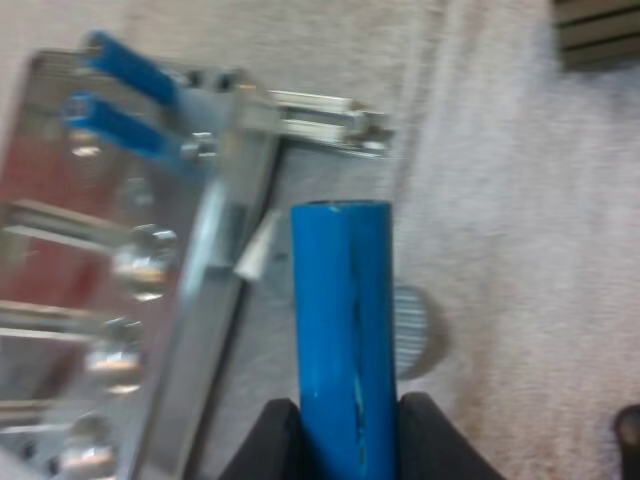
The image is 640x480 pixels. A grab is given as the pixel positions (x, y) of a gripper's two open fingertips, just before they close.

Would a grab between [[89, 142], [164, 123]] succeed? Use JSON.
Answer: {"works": true}

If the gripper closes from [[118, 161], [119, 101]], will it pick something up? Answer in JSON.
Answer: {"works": true}

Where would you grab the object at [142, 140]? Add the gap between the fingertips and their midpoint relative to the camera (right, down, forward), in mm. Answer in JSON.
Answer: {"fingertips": [[94, 142], [158, 118]], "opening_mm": 45, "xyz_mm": [-106, -61, 314]}

